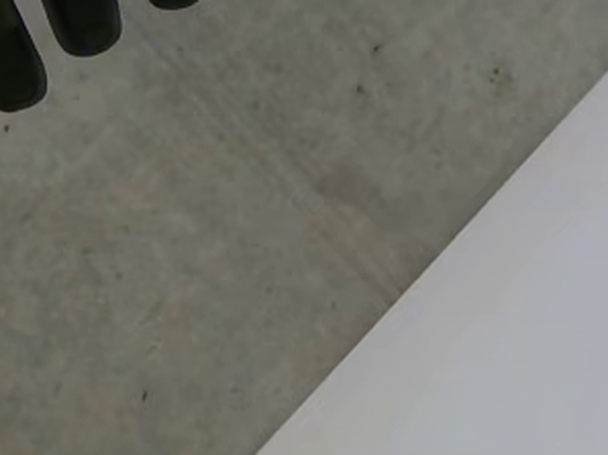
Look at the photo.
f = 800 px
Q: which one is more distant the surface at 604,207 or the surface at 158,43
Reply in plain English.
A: The surface at 158,43 is the more distant one.
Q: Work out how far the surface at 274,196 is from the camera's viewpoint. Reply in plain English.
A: The depth is 67.1 cm.
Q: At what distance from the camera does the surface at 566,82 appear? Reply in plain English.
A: Looks like 76.0 cm.
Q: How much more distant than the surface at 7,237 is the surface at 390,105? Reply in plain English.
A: It's 9.8 cm deeper.
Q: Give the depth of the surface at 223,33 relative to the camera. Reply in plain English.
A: Looks like 66.6 cm.
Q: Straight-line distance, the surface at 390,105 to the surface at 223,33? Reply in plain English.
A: I get 15.5 cm.
